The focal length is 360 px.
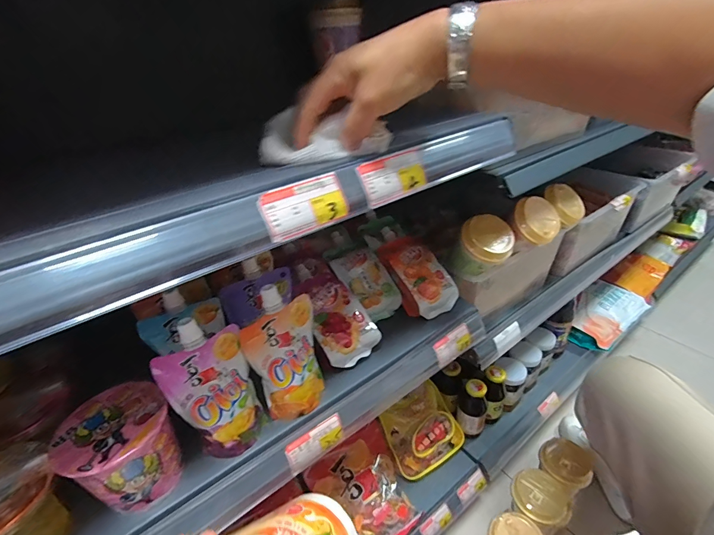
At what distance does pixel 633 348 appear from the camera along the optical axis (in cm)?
132.7

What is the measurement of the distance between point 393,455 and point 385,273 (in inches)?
15.86

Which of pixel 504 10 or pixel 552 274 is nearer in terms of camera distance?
pixel 504 10

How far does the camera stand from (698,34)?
223mm

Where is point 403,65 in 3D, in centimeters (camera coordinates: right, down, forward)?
(3.5, -15.2, 27.2)

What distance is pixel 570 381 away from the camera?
94.4 centimetres

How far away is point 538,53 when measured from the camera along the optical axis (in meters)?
0.249

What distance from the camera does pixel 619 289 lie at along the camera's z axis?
1.162 m

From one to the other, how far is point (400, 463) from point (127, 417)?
0.562 meters

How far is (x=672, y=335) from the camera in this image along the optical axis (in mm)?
1265

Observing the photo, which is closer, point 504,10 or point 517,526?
point 504,10

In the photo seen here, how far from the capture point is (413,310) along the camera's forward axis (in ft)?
1.890

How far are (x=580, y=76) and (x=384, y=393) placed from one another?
0.409 m

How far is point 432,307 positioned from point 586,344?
0.720 metres

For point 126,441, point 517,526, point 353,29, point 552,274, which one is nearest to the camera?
point 126,441

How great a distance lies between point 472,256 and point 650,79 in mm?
333

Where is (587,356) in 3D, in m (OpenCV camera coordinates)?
(0.645, 0.249, 1.018)

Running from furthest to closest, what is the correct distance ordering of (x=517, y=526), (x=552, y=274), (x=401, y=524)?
1. (x=552, y=274)
2. (x=401, y=524)
3. (x=517, y=526)

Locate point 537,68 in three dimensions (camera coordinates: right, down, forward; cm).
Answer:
(12.9, -14.3, 26.0)

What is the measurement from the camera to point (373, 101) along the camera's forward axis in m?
0.291

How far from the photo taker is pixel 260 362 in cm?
39.0

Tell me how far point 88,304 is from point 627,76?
38.7 centimetres

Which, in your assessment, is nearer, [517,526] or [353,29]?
[353,29]
